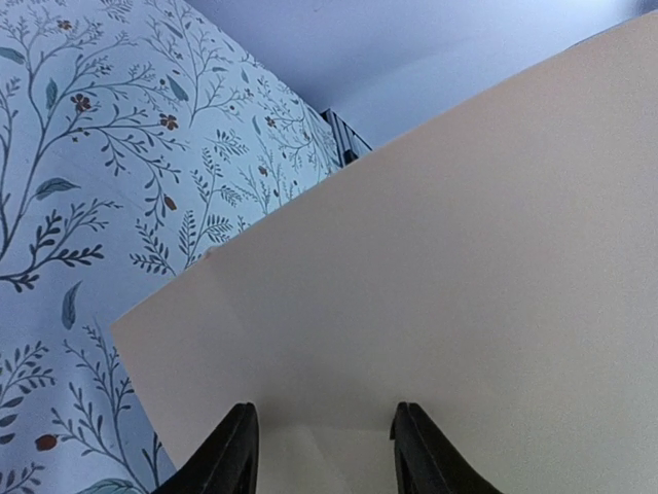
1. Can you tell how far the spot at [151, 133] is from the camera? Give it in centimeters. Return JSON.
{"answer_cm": 22.2}
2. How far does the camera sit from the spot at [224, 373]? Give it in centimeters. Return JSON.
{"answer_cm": 10.4}
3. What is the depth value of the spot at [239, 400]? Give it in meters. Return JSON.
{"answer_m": 0.102}
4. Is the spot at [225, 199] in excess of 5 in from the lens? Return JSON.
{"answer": true}
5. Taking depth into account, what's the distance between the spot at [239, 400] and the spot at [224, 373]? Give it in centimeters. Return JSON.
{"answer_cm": 1.0}
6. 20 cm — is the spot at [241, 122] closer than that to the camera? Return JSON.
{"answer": false}
